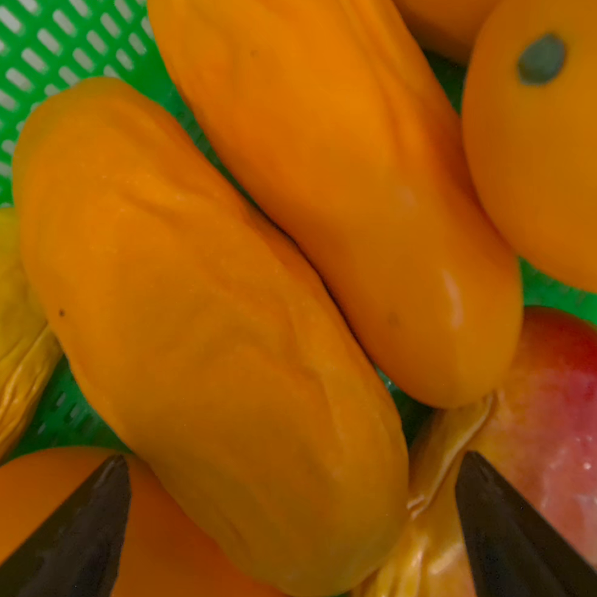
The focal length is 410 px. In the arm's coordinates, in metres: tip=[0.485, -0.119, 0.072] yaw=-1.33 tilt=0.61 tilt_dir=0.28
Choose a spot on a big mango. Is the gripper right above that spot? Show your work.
Big mango: at (223, 369)
Where the gripper would land: (299, 479)
Offset right in the image: about -0.017 m
Offset up in the image: about 0.025 m
Image right, in the arm's axes = (cos(yaw), sin(yaw)) = (cos(-1.33), sin(-1.33)) = (0.238, -0.971)
Image up, in the arm's axes = (-sin(yaw), cos(yaw)) = (0.971, 0.238)
Move = offset right * image right + offset up * image up = -0.017 * (0.238, -0.971) + 0.025 * (0.971, 0.238) = (0.020, 0.022) m
Target = tip + move = (0.485, -0.119) + (0.020, 0.022) = (0.505, -0.097) m
Length of the move = sqrt(0.020^2 + 0.022^2) = 0.030 m
Lined up (within 0.02 m)? 0.030 >= 0.02, so no
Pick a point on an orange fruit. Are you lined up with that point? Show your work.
Orange fruit: at (179, 582)
Where the gripper would land: (299, 479)
Offset right in the image: about -0.028 m
Offset up in the image: about -0.022 m
Image right, in the arm's axes = (cos(yaw), sin(yaw)) = (cos(-1.33), sin(-1.33)) = (0.238, -0.971)
Image up, in the arm's axes = (-sin(yaw), cos(yaw)) = (0.971, 0.238)
Move = offset right * image right + offset up * image up = -0.028 * (0.238, -0.971) + (-0.022) * (0.971, 0.238) = (-0.028, 0.022) m
Target = tip + move = (0.485, -0.119) + (-0.028, 0.022) = (0.457, -0.097) m
Length of the move = sqrt((-0.028)^2 + 0.022^2) = 0.036 m
Lined up (within 0.02 m)? 0.036 >= 0.02, so no
